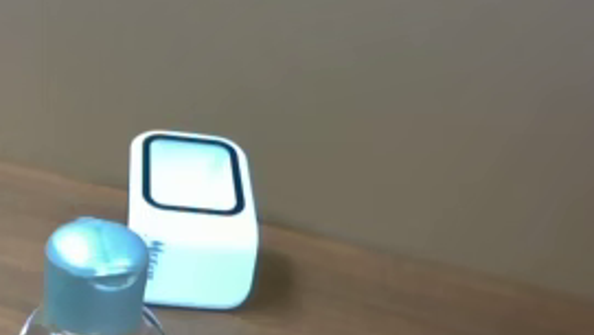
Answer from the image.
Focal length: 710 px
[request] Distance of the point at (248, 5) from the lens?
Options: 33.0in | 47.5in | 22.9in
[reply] 22.9in
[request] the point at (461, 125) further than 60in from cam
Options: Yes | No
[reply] No
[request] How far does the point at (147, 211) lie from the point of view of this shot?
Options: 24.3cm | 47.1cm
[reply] 47.1cm
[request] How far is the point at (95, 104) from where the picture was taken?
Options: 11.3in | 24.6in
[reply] 24.6in
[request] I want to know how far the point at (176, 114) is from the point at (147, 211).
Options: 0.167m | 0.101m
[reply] 0.167m
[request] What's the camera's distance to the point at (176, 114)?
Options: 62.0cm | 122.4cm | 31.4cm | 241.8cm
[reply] 62.0cm
